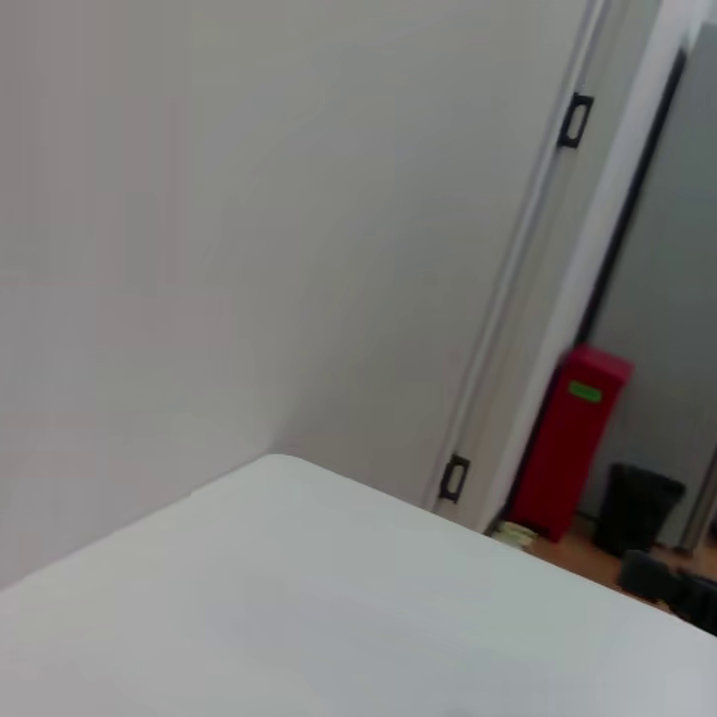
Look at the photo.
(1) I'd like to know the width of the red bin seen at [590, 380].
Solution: 16.0cm
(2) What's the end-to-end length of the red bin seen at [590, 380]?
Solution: 55.6cm
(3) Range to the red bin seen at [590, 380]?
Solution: 253.4cm
